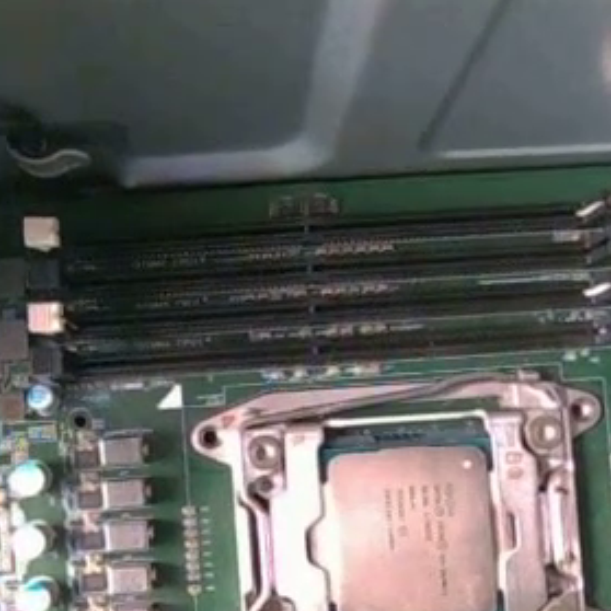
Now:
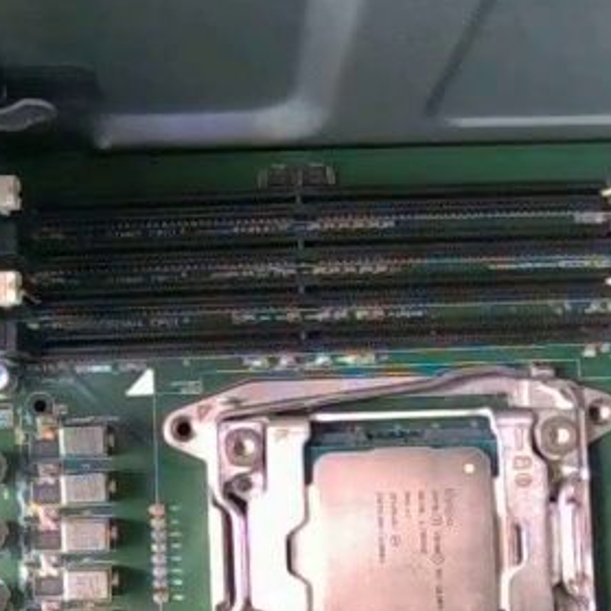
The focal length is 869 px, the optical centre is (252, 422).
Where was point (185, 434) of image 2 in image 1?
[211, 442]
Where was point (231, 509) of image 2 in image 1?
[255, 507]
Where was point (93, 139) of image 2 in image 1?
[120, 179]
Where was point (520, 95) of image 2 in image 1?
[501, 131]
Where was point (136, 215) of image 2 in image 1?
[161, 247]
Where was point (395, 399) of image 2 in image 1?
[398, 405]
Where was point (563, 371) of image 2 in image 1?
[548, 374]
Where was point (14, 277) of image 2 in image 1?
[57, 307]
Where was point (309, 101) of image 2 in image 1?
[315, 141]
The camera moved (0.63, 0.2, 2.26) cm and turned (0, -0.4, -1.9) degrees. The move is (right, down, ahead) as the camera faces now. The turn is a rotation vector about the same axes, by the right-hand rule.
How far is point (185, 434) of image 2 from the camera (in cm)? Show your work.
Same point in image 1: (211, 442)
Lens distortion: small
With the camera's turn undone = (211, 442) rotated by (0, 0.4, 1.9) degrees = (216, 441)
Disparity in x = 216 - 185 = 31 px
Pixels from centre = 216 - 252 = -36 px
Depth = (focal length * move right - pixels from centre * move ahead) / disparity = (869 * 0.63 - (-36) * 2.26) / 31 = (547.47 - (-81.36)) / 31 = 628.83 / 31 = 20.3 cm
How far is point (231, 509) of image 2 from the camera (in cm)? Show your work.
Same point in image 1: (255, 507)
Lens distortion: small
With the camera's turn undone = (255, 507) rotated by (0, 0.4, 1.9) degrees = (258, 507)
Disparity in x = 258 - 231 = 27 px
Pixels from centre = 258 - 252 = 6 px
Depth = (focal length * move right - pixels from centre * move ahead) / disparity = (869 * 0.63 - 6 * 2.26) / 27 = (547.47 - 13.56) / 27 = 533.91 / 27 = 19.8 cm
